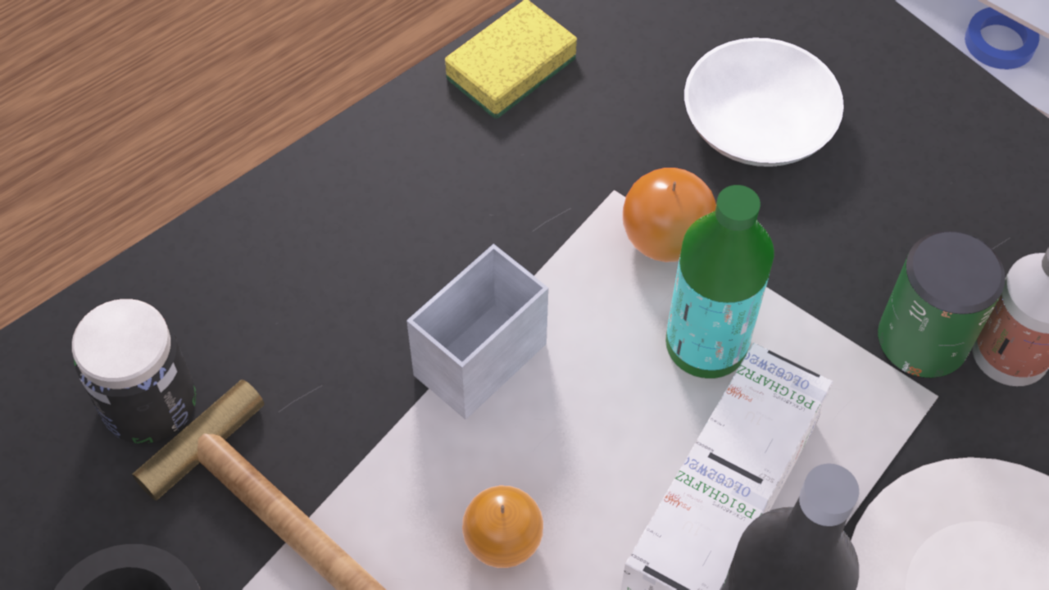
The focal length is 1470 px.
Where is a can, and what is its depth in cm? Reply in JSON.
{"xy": [940, 303], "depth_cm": 109.2}
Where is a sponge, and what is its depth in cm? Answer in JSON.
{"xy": [510, 58], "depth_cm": 131.5}
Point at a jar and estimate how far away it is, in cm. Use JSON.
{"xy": [133, 370], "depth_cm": 106.4}
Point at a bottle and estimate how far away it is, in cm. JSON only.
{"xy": [719, 286], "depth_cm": 106.1}
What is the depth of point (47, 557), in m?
1.10
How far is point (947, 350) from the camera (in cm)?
113.9
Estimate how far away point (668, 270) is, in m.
1.23
